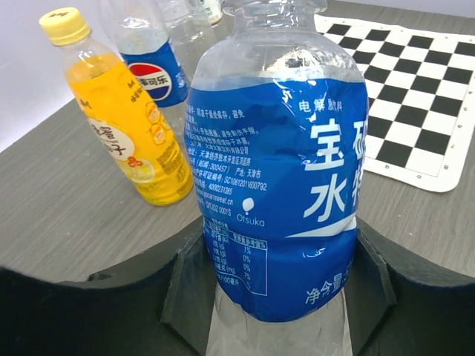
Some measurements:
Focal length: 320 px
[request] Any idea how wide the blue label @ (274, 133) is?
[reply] Around 1.9 inches.
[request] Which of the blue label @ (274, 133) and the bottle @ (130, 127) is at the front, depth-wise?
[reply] The blue label.
